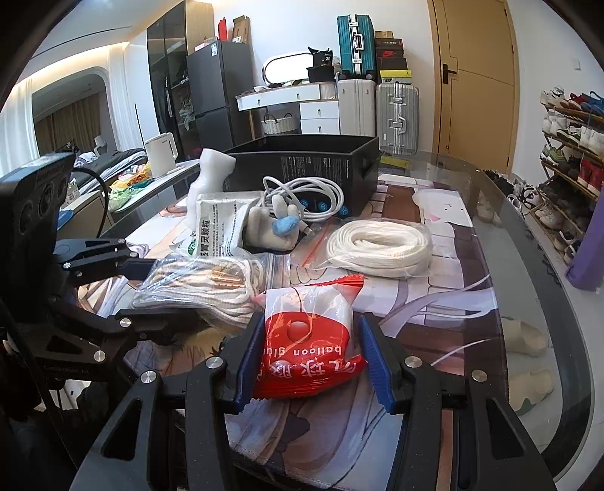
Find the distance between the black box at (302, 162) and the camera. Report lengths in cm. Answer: Looks like 20.6 centimeters.
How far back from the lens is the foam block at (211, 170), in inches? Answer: About 8.4 inches from the camera.
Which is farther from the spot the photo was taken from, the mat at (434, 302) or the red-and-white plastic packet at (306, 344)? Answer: The mat.
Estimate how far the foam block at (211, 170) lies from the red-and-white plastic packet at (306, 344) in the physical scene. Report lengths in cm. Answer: Estimated: 20.2 centimeters.
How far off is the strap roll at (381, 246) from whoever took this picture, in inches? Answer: Roughly 6.8 inches from the viewpoint.
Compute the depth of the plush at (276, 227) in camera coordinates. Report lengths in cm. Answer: I'd estimate 18.7 centimeters.
